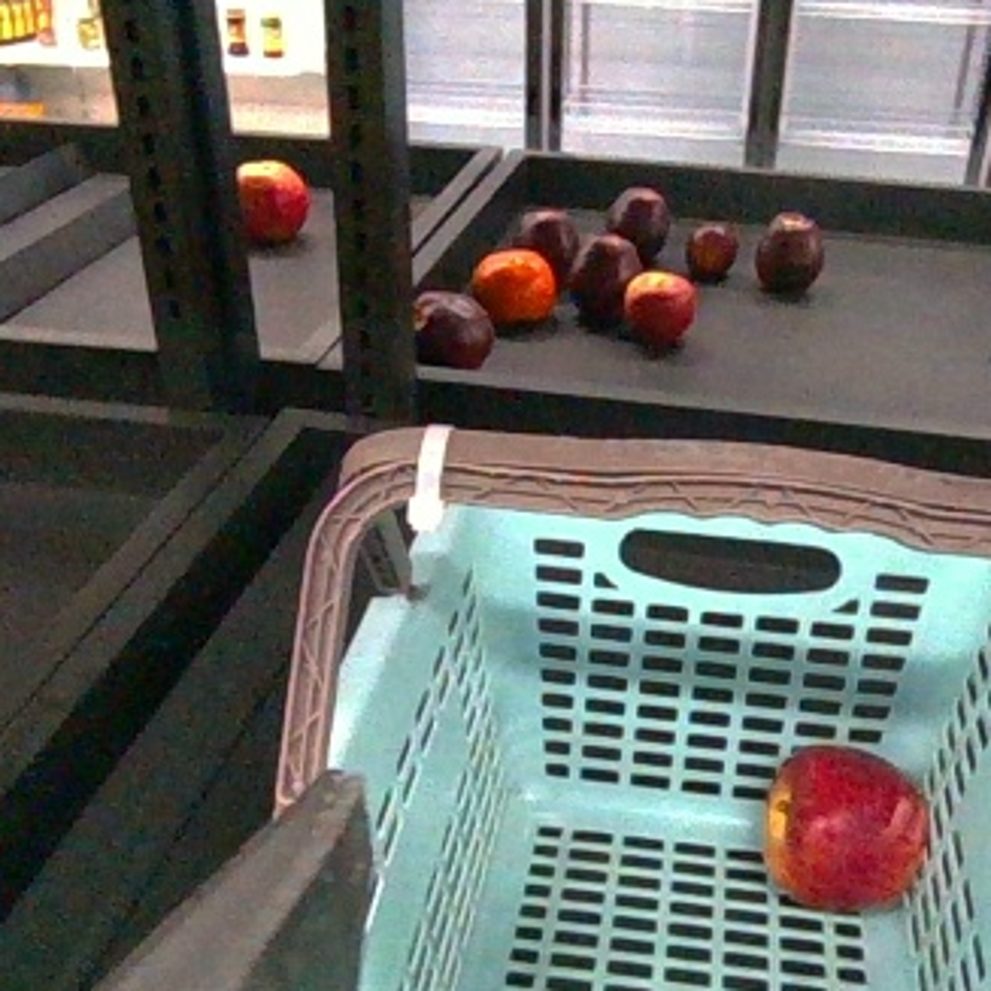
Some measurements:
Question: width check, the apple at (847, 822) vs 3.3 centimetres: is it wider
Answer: Yes

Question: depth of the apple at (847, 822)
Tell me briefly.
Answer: The distance from the camera to the apple at (847, 822) is 56.8 centimetres.

